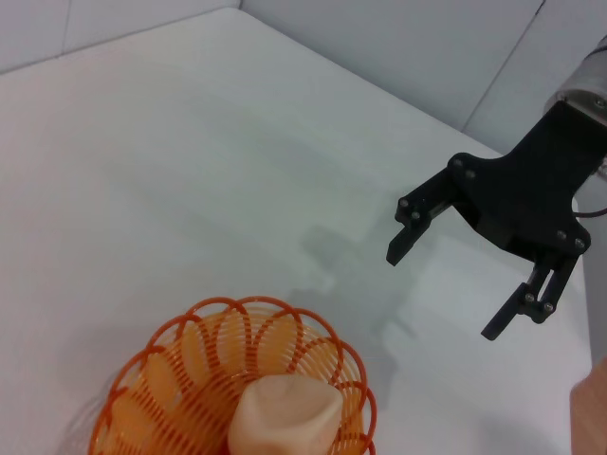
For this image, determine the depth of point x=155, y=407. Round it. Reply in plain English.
In this image, the depth of point x=155, y=407 is roughly 31 centimeters.
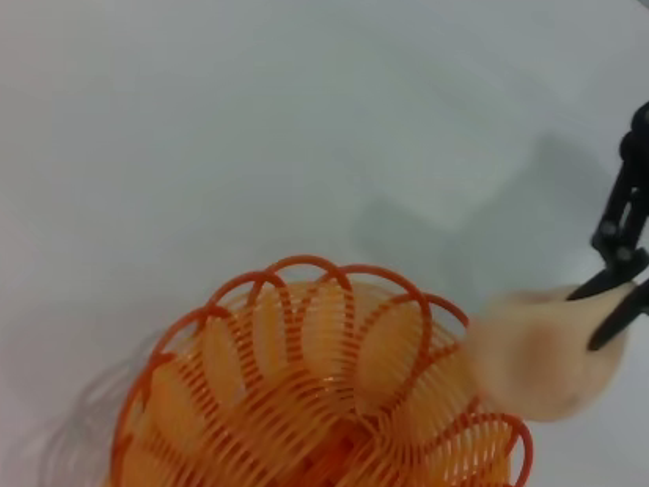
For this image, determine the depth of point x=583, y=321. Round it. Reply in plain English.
In this image, the depth of point x=583, y=321 is roughly 32 centimeters.
